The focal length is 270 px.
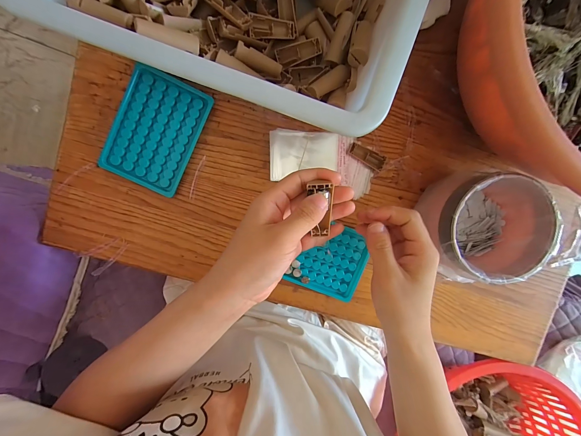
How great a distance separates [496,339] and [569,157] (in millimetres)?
287

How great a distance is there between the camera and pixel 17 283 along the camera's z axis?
0.326 m

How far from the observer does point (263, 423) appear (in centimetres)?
19.9

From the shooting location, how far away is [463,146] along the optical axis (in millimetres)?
347

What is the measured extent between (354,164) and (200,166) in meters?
0.196

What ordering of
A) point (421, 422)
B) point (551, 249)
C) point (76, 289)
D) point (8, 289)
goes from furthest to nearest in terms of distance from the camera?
point (76, 289) → point (8, 289) → point (551, 249) → point (421, 422)

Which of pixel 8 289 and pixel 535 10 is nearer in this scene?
pixel 535 10

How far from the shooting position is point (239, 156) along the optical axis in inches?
13.20

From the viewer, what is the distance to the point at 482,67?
247 mm

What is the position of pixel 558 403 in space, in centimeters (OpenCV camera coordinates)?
(42.2, 29.1, 41.7)

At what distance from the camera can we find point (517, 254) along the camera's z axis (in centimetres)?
30.6

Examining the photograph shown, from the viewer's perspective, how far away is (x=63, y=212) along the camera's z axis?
0.329 m

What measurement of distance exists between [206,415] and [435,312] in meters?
0.324

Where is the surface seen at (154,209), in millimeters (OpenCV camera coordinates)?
(-173, -11, 338)

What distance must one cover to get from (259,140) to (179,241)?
0.545 ft

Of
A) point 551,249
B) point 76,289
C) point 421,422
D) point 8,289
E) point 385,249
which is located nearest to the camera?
point 385,249

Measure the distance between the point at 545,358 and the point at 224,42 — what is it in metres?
0.712

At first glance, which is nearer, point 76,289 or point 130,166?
point 130,166

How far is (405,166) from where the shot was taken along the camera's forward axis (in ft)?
1.141

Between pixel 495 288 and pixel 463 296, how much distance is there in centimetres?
4.6

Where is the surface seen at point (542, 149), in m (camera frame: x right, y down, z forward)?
(0.209, -0.056, 0.220)

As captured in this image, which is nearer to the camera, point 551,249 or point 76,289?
point 551,249

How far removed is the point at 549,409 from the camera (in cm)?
43.7
